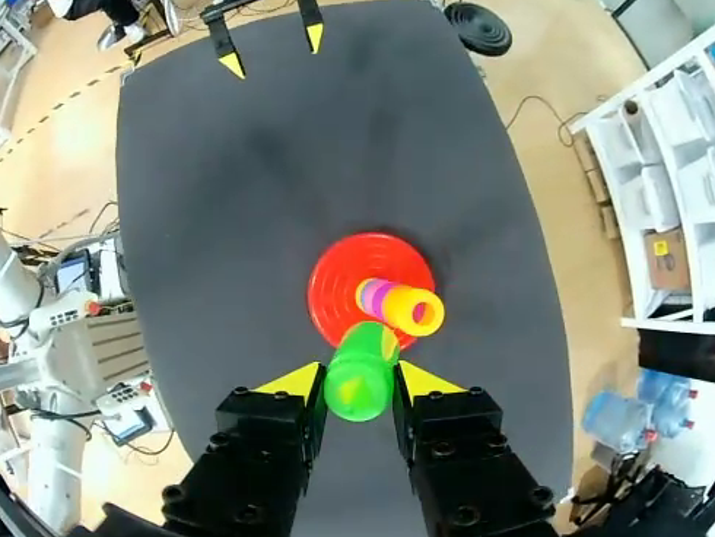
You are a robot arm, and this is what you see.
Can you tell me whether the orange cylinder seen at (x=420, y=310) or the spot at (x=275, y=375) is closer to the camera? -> the orange cylinder seen at (x=420, y=310)
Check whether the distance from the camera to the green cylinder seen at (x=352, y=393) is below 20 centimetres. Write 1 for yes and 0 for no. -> 1
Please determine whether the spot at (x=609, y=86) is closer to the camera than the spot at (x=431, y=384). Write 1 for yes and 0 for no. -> 0
